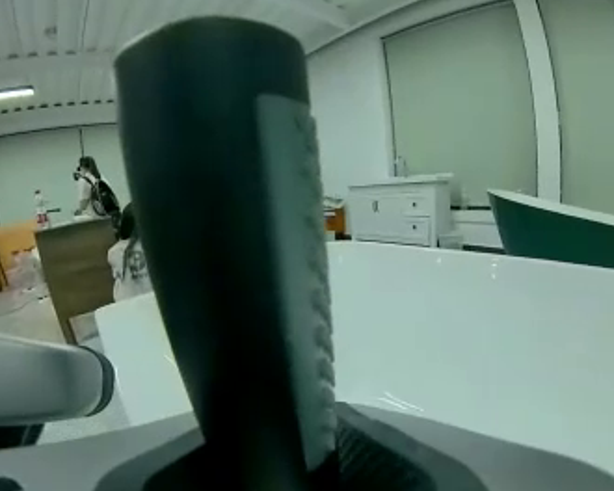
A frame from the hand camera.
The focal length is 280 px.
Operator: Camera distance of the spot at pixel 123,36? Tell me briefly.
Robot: Maybe 8.4 ft.
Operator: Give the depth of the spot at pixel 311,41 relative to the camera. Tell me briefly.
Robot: Maybe 11.2 ft.
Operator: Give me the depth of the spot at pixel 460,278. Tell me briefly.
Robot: Estimated at 2.1 ft.
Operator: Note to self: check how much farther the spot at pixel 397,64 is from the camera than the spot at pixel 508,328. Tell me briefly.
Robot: I'd say 8.0 ft.
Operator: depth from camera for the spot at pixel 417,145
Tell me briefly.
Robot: The camera is 10.1 ft from the spot at pixel 417,145.
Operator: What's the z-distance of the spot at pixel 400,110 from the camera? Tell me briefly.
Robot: It's roughly 10.2 ft from the lens.
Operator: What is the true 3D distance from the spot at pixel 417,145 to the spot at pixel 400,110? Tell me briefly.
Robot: That's roughly 1.6 ft.
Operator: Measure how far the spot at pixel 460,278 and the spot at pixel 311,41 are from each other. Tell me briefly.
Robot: I get 13.1 ft.
